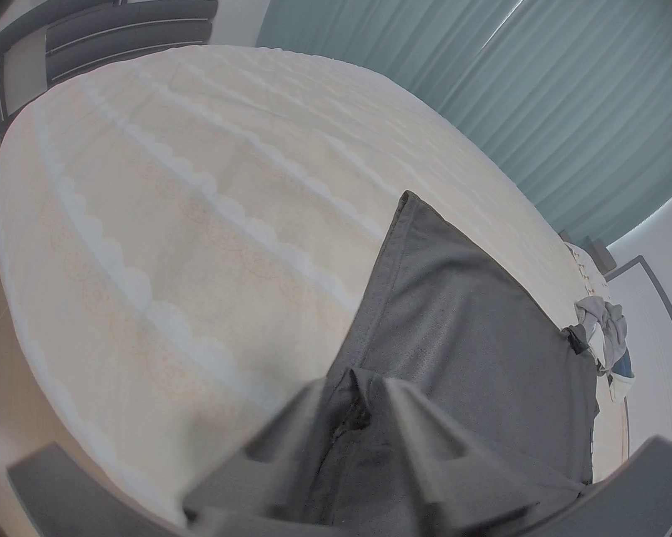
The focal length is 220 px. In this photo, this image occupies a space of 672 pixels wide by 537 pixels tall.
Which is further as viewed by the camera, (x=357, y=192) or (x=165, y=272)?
(x=357, y=192)

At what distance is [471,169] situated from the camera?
19.69 inches

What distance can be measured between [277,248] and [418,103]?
1.030m

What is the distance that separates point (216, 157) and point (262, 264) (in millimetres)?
107

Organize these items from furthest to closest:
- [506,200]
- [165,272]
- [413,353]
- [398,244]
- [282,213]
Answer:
[506,200] → [398,244] → [282,213] → [413,353] → [165,272]

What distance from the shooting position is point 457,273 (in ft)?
0.658

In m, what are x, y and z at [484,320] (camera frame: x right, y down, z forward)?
(0.142, 0.050, 0.177)

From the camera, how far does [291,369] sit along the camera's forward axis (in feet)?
0.351

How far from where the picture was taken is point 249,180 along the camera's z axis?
160 millimetres

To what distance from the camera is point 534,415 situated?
0.439 ft

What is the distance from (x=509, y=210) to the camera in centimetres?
47.9

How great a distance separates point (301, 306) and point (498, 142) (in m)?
1.672

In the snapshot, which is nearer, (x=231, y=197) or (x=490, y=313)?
(x=231, y=197)

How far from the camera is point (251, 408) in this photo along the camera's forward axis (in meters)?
0.090

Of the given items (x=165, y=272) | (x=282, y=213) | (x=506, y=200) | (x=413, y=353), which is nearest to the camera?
(x=165, y=272)

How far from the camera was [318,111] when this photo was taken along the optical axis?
285 millimetres

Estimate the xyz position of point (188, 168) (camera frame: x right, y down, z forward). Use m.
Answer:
(-0.113, -0.076, 0.140)

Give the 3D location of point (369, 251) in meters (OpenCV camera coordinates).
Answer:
(0.027, -0.014, 0.174)

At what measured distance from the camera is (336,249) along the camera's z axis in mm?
161

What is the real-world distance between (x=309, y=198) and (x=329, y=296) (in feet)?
0.285

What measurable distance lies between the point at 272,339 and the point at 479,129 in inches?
65.84

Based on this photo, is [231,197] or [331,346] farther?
[231,197]
